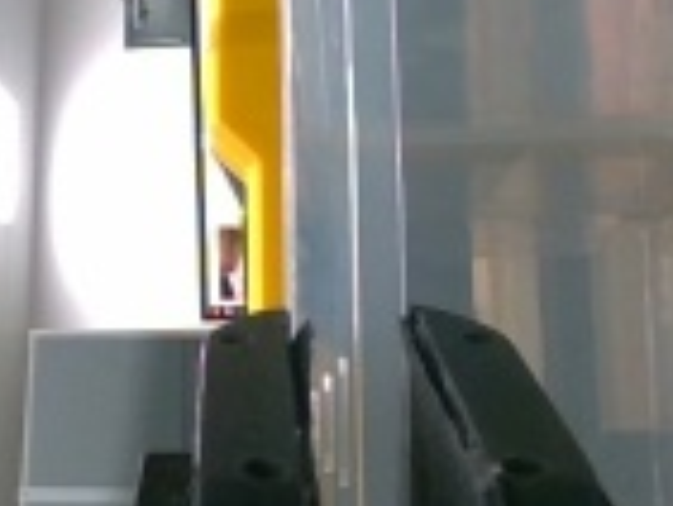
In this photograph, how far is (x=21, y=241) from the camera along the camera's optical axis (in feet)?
13.011

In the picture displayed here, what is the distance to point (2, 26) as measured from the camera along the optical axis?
157.21 inches

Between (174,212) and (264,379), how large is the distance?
12.966 ft

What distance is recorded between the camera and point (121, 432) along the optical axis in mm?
2015

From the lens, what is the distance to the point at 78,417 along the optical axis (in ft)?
6.630

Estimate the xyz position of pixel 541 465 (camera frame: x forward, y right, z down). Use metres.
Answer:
(0.077, 0.015, 0.016)

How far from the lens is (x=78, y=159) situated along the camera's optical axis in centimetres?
407.8

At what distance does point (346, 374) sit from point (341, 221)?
0.045 feet

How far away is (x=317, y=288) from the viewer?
94 mm

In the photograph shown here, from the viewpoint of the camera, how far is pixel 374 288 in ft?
0.306

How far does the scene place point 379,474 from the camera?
0.296 feet

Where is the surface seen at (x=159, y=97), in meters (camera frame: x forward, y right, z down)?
(4.112, -0.705, -0.607)

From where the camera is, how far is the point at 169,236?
13.021ft

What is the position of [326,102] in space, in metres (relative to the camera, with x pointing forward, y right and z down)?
(0.097, -0.001, -0.014)
